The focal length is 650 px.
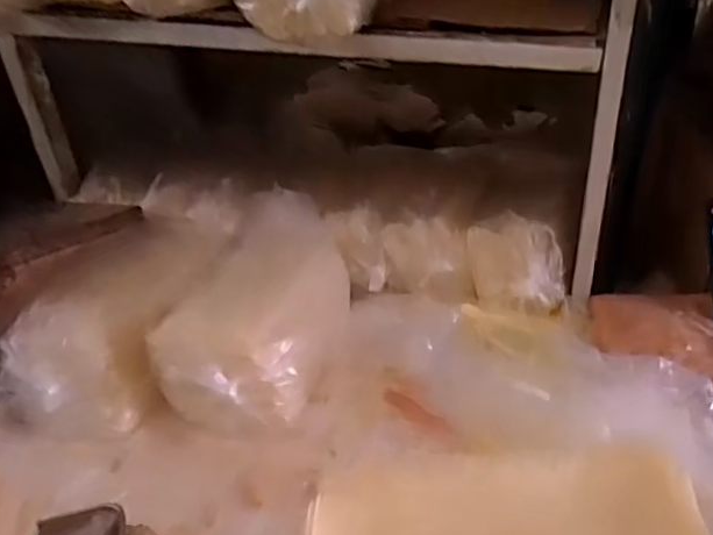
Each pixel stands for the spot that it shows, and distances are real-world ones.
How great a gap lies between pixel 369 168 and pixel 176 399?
0.51m

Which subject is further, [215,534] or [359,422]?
[359,422]

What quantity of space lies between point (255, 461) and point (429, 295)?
1.133 feet

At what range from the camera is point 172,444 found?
729 millimetres

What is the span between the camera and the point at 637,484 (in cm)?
54.0

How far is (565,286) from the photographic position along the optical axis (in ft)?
2.74

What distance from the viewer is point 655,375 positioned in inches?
26.22

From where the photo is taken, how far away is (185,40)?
88.1cm

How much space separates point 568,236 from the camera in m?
0.84

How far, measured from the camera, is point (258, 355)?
66.4 cm

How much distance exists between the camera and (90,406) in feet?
2.31

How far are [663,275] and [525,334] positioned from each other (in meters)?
0.32

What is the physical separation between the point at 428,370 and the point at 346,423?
0.362 ft

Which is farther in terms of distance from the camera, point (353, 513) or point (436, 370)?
point (436, 370)

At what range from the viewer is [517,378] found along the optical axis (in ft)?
2.21

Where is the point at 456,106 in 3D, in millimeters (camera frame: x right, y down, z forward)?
(183, -281, 1181)

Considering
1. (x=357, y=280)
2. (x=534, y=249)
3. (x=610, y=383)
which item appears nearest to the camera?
(x=610, y=383)

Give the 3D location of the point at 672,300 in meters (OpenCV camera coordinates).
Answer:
(0.418, 0.042, 0.804)

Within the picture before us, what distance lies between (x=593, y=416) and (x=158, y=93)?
39.87 inches

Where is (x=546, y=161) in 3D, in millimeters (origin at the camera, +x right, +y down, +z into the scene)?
(318, -176, 1072)

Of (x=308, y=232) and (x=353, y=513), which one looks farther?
(x=308, y=232)

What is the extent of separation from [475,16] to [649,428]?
703mm

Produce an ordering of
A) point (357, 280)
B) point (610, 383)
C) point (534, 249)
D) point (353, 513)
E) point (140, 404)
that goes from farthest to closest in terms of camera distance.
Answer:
point (357, 280) > point (534, 249) > point (140, 404) > point (610, 383) > point (353, 513)
